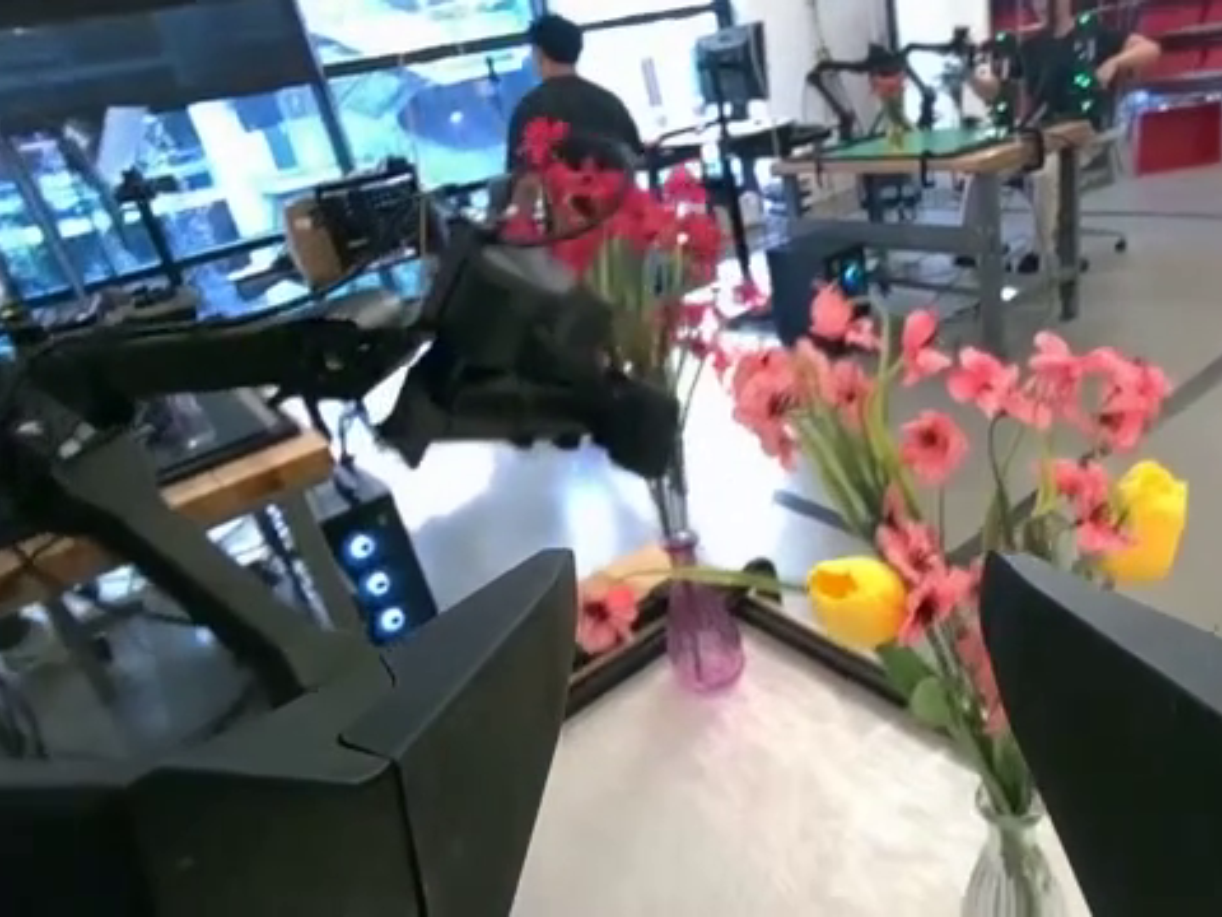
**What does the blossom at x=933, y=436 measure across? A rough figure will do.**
1 inch

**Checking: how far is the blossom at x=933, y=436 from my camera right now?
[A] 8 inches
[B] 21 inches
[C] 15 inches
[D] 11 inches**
C

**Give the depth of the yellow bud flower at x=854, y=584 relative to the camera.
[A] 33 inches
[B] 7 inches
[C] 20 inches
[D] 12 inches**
D

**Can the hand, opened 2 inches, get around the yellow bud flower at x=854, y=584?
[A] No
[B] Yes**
B

